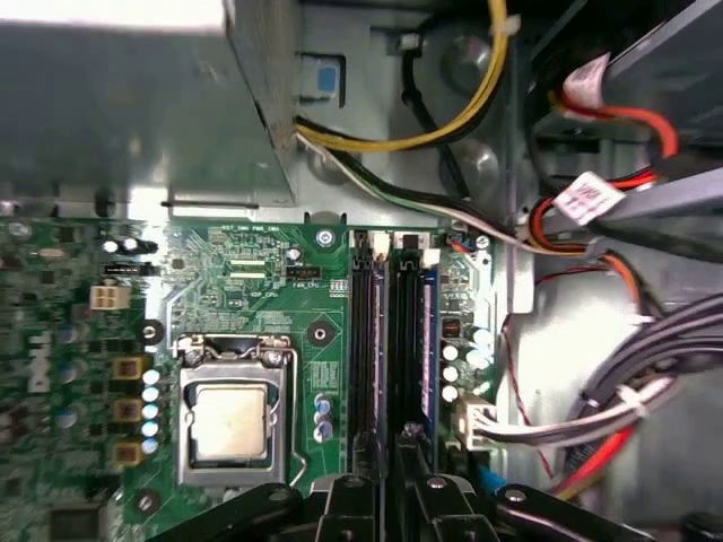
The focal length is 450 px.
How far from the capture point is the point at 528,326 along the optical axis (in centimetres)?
22.5

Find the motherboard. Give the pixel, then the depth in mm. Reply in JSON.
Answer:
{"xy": [261, 306], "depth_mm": 202}

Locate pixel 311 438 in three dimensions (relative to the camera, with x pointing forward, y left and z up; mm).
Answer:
(202, 22, -73)

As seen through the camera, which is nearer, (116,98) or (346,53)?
(116,98)

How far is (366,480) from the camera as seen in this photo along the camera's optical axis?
0.110 metres

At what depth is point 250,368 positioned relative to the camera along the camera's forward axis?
0.196 metres

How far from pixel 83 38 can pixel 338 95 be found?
0.164m

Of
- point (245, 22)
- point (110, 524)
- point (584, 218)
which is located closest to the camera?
point (245, 22)

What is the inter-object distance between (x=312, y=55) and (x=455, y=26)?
0.073 m

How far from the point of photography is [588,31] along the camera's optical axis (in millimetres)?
165

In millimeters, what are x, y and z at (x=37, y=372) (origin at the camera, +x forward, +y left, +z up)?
(193, 141, -41)

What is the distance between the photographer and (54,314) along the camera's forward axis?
194 mm

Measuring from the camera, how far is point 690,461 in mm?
236

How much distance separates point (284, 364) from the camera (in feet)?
0.650

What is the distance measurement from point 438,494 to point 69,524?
0.597 ft

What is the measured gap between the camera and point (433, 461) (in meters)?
0.181

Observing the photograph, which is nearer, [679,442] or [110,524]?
[110,524]

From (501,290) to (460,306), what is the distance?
0.027 m
